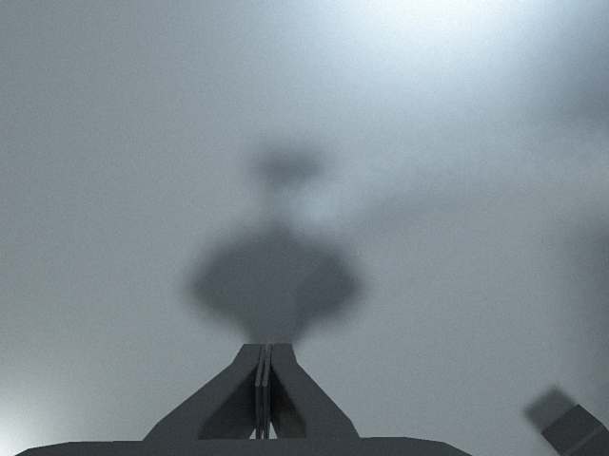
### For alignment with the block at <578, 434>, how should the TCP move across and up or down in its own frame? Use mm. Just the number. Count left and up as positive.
-128, -31

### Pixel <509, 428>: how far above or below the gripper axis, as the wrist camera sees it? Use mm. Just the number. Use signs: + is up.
-36

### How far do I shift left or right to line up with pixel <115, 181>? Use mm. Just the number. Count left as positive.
+60

